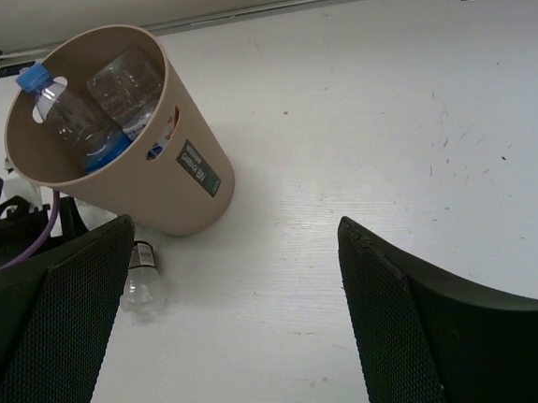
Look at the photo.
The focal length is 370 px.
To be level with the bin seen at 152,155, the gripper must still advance 16.5 cm.
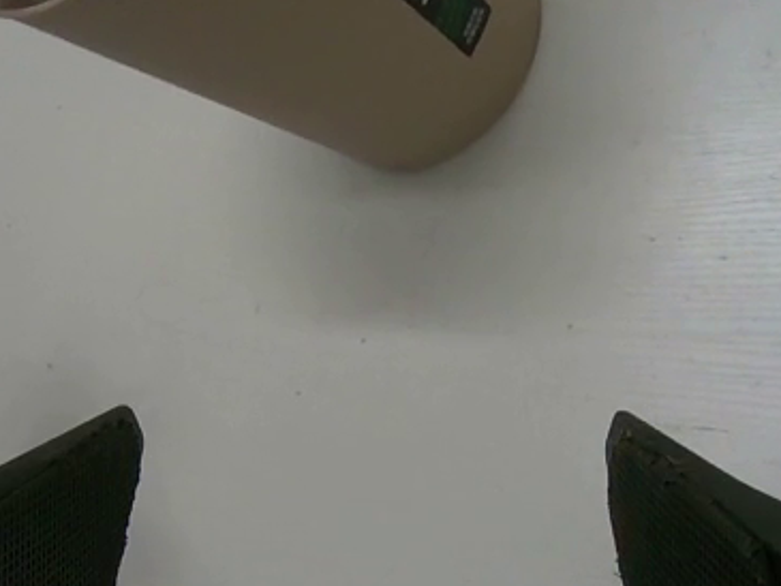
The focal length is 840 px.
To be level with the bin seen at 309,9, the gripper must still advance 23.3 cm.
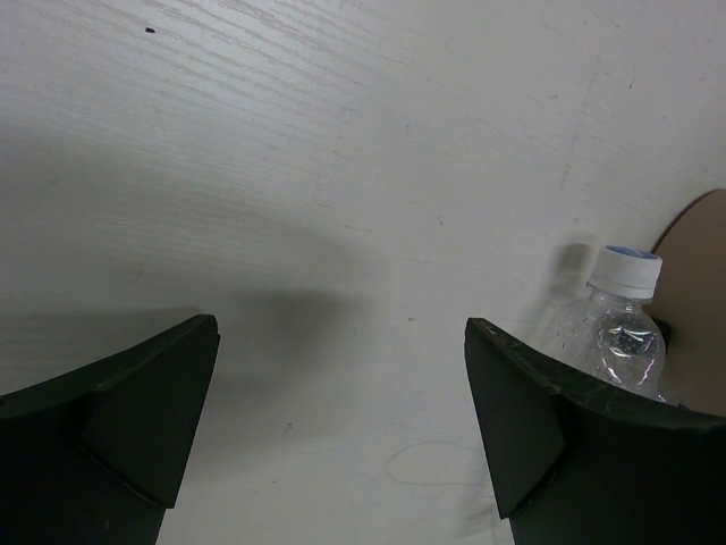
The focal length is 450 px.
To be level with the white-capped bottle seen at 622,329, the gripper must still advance 4.6 cm.
